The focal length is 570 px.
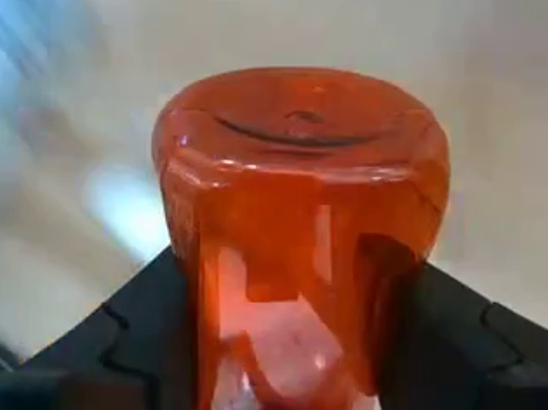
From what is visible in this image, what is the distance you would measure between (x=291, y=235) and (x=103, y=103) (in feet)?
0.712

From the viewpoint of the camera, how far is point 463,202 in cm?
21.1

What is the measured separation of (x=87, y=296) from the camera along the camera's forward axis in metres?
0.298

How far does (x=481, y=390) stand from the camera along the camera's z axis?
64 mm

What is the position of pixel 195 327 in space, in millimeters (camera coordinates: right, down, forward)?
(-12, 18, 85)

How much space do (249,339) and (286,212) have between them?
19 millimetres

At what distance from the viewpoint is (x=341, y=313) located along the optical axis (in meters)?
0.079

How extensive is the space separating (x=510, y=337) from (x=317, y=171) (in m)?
0.030

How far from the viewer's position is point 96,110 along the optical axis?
26.9 cm

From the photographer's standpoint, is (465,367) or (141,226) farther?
(141,226)

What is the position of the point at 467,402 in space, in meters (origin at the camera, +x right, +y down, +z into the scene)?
(0.022, 0.022, 0.067)

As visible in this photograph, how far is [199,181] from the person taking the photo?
0.242ft

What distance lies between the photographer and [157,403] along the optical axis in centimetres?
6.4

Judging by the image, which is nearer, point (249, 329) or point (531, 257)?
point (249, 329)

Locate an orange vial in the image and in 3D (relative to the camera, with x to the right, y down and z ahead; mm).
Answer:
(298,249), at (3, 6, 74)

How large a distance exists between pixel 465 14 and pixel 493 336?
158 mm

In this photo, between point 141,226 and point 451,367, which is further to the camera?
point 141,226

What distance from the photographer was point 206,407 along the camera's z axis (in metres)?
0.083
